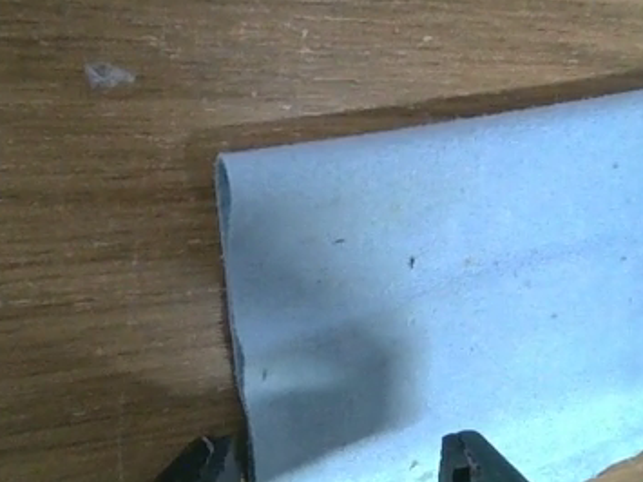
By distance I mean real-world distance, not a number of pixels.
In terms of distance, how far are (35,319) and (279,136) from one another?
0.03m

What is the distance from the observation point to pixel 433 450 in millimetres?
111

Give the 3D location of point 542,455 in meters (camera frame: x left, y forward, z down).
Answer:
(-0.038, 0.122, 0.037)

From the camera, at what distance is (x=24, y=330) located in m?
0.08

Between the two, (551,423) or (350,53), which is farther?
(551,423)

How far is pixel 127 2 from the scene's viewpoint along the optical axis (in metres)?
0.07

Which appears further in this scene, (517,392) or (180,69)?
(517,392)

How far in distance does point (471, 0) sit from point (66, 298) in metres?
0.06

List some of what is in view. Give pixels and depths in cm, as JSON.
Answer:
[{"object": "brown wood-grain table", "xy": [28, 0], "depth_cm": 6.7}]

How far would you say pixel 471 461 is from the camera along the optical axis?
0.08m

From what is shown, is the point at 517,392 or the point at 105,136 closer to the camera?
the point at 105,136

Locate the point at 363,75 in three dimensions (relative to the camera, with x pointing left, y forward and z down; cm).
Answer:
(-0.5, 8.4, -2.0)

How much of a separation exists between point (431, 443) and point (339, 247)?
0.04 meters

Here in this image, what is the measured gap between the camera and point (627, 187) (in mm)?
105

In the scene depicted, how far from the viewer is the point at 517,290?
0.344 feet

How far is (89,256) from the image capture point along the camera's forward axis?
79mm

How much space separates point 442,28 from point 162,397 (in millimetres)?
57

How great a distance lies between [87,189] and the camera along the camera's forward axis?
0.08m
